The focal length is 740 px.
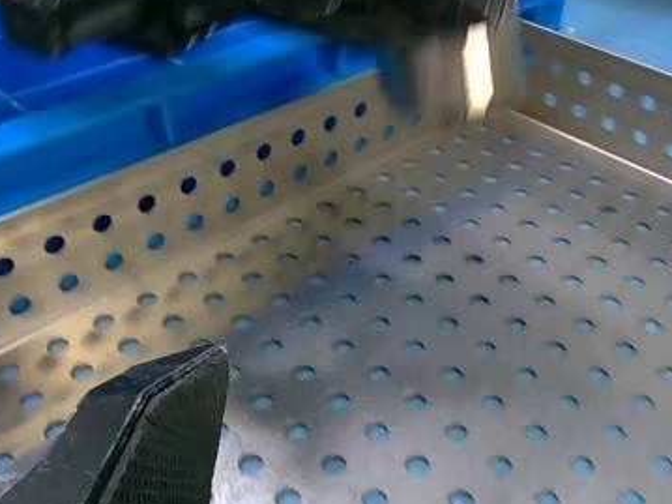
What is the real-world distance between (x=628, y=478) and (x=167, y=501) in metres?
0.140

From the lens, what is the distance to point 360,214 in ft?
0.889

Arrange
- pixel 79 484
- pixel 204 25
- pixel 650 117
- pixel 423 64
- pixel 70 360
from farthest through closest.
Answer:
pixel 650 117, pixel 70 360, pixel 204 25, pixel 423 64, pixel 79 484

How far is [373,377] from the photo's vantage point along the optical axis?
0.698 ft

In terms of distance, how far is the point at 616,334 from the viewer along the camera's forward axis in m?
0.219

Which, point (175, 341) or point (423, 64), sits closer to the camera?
point (423, 64)

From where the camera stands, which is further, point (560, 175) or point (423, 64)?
point (560, 175)

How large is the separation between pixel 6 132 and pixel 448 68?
0.391 ft

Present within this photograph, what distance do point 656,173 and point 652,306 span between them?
80 millimetres

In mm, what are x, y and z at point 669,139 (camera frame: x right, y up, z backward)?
(129, 43, -279)

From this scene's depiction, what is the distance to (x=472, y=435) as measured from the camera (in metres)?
0.192

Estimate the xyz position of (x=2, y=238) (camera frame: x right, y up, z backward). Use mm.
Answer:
(-89, 3, -207)

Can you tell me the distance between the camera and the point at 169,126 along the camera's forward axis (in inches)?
8.99

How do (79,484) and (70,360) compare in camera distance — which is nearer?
(79,484)

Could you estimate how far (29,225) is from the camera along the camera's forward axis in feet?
0.690

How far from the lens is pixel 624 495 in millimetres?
177

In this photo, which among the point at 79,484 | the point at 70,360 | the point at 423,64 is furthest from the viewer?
the point at 70,360

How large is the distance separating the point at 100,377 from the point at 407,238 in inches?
4.35

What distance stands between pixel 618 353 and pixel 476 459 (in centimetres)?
6.1

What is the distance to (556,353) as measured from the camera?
217mm

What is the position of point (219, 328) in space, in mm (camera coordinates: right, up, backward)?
(-35, -24, -228)

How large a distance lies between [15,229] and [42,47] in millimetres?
69

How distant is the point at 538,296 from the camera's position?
9.22 inches
